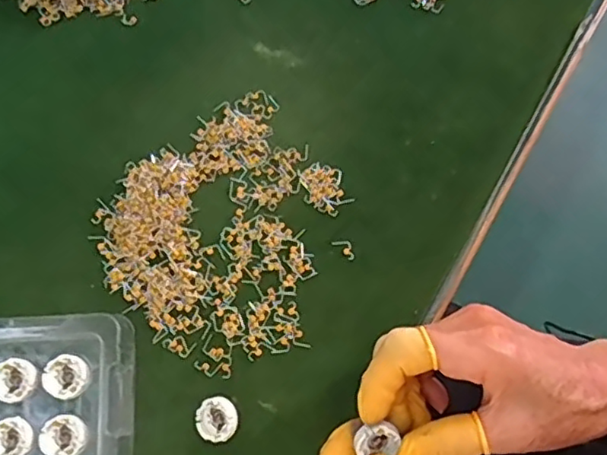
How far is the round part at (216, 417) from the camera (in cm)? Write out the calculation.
Edges: (217, 396), (217, 444)
Real size ≈ 2.6 cm
Apparent size = 444 - 396 = 48 px
Focal length ≈ 610 px
Depth = focal length · real size / apparent size = 610 · 2.6 / 48 = 33.0 cm
